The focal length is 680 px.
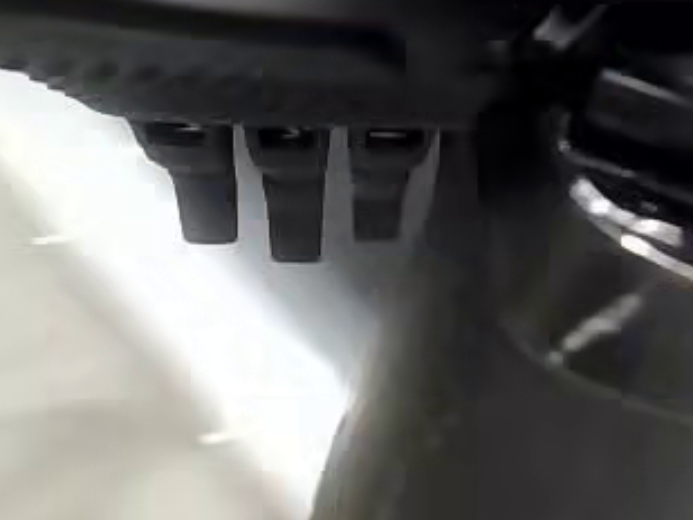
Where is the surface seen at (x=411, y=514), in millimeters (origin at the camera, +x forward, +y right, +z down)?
(87, 8, 32)

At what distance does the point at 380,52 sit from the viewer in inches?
2.38

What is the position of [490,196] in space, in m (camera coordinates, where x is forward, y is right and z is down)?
(0.071, 0.015, -0.007)

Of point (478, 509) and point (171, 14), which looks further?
point (478, 509)

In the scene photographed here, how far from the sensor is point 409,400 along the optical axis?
8.2 cm

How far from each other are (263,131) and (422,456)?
6.0 cm

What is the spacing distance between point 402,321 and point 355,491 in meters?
0.03

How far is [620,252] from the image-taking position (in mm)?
60

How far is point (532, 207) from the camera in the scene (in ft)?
0.21

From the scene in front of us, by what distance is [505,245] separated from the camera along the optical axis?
68mm

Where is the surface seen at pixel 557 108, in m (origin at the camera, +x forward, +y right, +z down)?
(0.065, 0.020, -0.015)

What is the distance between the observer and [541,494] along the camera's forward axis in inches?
3.00

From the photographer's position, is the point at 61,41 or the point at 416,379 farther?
the point at 416,379

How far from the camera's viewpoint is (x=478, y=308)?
0.07 meters

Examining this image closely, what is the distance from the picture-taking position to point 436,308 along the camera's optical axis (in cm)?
7.8

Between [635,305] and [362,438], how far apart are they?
43 mm

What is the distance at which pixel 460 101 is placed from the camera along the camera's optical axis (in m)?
0.07

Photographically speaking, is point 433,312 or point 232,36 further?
point 433,312

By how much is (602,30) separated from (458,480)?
0.172ft

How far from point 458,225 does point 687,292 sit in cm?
2.5
